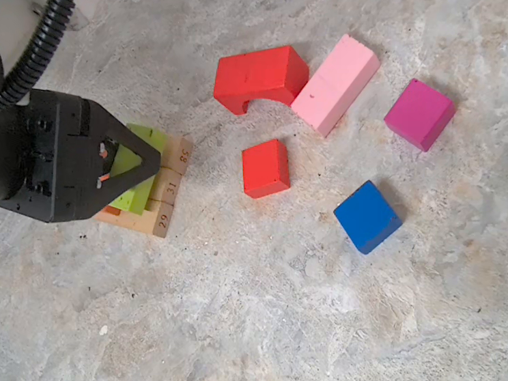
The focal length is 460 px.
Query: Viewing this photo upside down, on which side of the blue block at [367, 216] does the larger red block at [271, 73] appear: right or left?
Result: right
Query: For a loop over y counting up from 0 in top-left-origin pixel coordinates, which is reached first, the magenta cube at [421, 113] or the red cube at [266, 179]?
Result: the magenta cube
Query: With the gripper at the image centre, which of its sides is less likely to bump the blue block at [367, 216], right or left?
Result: left
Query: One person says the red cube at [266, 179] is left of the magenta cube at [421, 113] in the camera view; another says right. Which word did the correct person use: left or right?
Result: left
